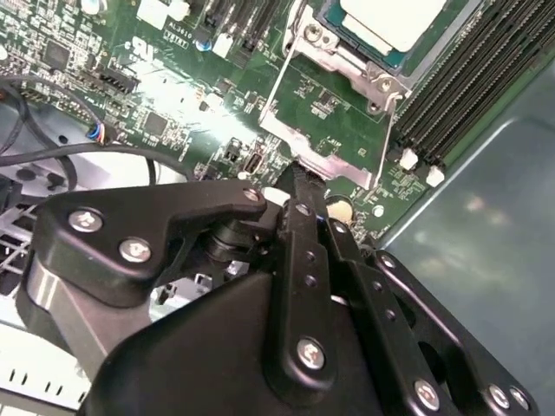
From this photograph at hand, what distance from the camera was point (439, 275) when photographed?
243mm

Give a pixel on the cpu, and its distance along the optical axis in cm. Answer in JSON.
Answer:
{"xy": [390, 21], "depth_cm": 16.2}

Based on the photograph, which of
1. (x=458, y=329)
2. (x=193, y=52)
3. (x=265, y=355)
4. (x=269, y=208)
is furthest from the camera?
(x=193, y=52)

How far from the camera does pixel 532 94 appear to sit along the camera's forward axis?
0.592ft

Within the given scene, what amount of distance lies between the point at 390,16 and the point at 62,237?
0.542 ft

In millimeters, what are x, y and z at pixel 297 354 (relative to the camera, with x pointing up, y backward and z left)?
(-26, -60, -4)

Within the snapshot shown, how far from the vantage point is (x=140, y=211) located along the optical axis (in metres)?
0.080

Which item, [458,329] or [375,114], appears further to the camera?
[375,114]

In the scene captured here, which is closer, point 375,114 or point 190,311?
point 190,311

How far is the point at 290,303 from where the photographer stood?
71 mm

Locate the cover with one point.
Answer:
(335, 162)

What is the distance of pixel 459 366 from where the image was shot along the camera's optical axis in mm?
90

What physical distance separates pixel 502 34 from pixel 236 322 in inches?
7.52

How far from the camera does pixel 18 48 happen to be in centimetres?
17.6

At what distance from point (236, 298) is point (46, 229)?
4.0cm

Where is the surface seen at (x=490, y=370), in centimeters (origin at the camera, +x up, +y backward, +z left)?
(-4.2, -8.7, -5.5)

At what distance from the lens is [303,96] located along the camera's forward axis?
0.188 metres

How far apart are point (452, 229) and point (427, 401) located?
17.6cm

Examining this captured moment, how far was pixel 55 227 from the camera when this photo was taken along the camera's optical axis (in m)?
0.064
